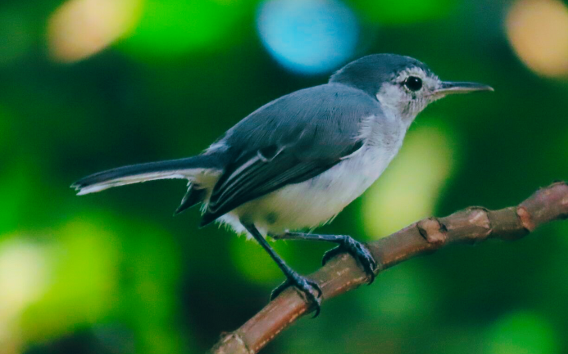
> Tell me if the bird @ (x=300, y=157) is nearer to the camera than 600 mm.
yes
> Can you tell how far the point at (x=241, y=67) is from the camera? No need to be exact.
approximately 266 mm
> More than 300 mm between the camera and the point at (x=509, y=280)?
no
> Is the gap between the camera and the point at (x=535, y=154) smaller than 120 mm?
no
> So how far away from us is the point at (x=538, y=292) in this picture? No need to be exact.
approximately 240 mm
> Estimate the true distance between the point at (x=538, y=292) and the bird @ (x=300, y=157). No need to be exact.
approximately 70 mm
